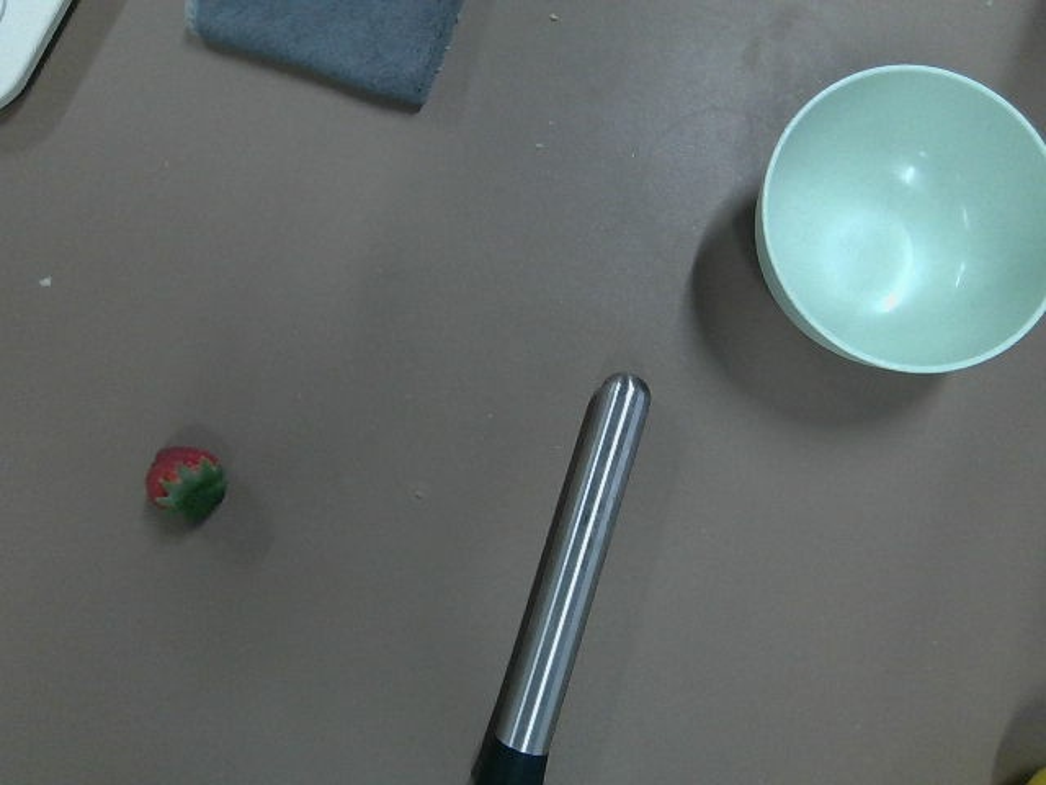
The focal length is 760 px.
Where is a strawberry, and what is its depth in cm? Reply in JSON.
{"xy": [187, 475], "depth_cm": 32.6}
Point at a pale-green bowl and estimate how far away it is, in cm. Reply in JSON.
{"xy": [902, 208], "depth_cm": 36.4}
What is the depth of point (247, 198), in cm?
36.6
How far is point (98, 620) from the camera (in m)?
0.346
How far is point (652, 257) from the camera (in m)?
0.370
